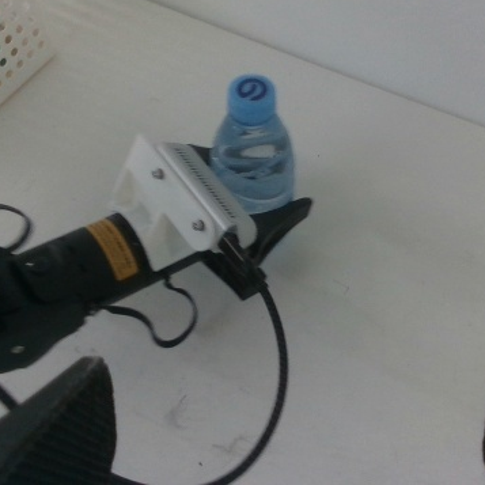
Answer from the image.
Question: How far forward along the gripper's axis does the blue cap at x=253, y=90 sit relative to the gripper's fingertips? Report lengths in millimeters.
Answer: 277

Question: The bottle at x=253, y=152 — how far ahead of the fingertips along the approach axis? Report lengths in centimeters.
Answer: 28.4

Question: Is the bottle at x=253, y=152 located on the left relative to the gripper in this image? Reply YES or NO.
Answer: YES

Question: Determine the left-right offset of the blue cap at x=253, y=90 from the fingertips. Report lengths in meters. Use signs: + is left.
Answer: +0.016

